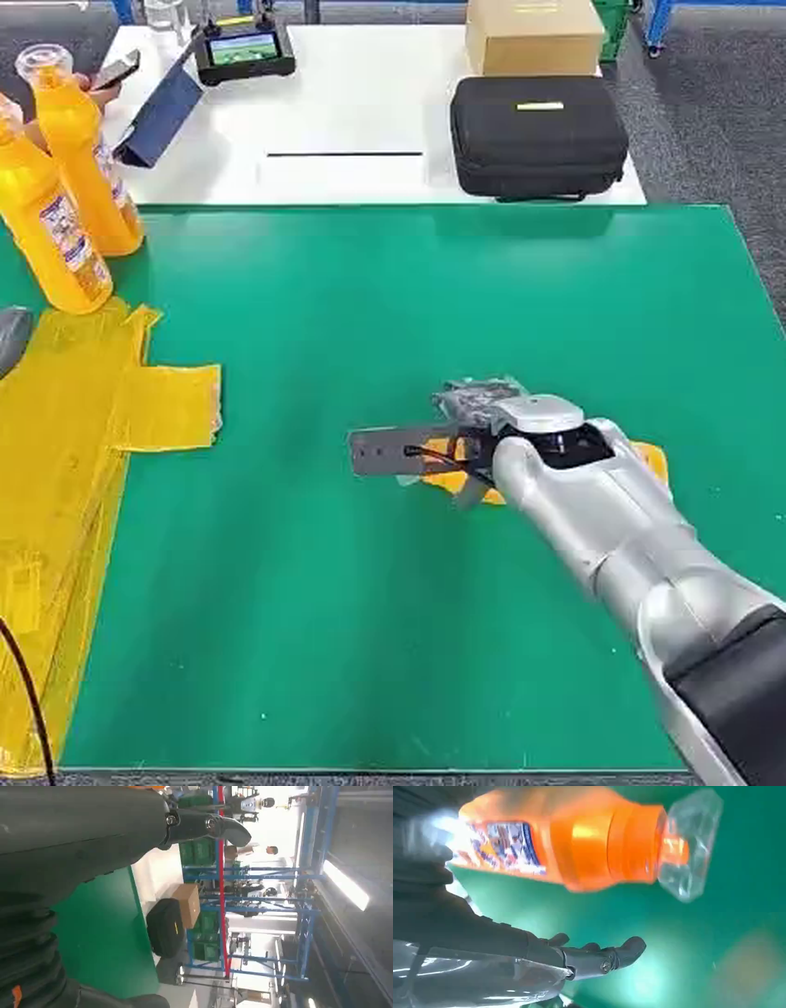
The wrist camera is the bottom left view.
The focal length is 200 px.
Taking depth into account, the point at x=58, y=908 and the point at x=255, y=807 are 3.48 m apart.
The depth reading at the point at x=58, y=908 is 0.50 m.
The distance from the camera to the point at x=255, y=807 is 3.32 m.
